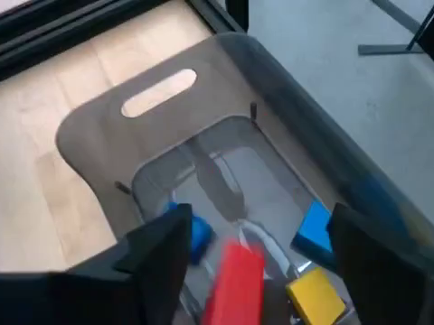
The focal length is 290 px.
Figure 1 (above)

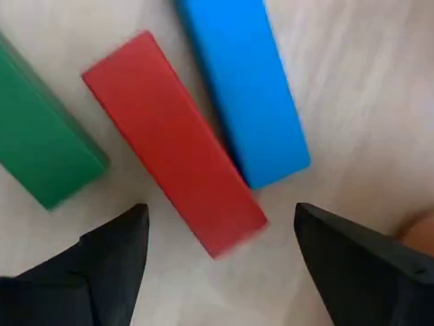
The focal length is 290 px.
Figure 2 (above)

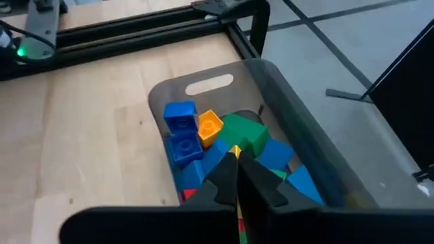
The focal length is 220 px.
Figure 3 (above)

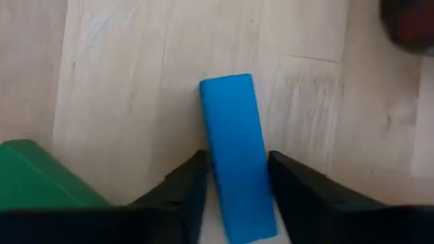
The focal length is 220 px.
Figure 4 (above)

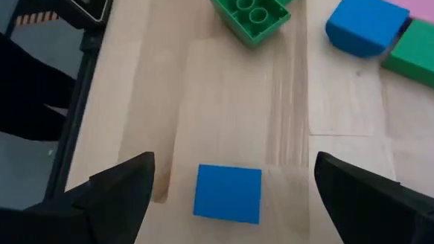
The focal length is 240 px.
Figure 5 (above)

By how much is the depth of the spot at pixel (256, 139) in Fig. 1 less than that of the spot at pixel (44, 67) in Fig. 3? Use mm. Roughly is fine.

100 mm

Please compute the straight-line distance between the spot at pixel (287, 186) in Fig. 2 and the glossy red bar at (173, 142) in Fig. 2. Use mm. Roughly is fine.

55 mm

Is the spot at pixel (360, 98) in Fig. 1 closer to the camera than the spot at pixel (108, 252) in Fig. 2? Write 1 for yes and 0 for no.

0

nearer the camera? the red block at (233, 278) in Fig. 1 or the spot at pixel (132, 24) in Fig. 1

the red block at (233, 278) in Fig. 1

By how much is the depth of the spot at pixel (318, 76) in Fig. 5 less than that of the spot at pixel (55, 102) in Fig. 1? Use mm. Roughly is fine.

139 mm

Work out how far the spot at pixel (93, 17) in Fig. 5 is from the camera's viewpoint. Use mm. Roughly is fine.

218 mm

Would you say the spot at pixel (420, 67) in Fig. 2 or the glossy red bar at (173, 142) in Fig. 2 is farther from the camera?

the spot at pixel (420, 67) in Fig. 2

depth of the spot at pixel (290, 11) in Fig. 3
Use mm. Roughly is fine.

1781 mm

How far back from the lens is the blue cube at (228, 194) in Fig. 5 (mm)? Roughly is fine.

139 mm

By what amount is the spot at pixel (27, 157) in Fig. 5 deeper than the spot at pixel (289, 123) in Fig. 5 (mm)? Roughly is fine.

931 mm

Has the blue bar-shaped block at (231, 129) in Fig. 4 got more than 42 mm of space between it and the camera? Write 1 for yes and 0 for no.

1

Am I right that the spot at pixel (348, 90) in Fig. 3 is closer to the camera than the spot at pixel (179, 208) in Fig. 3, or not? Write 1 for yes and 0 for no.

0

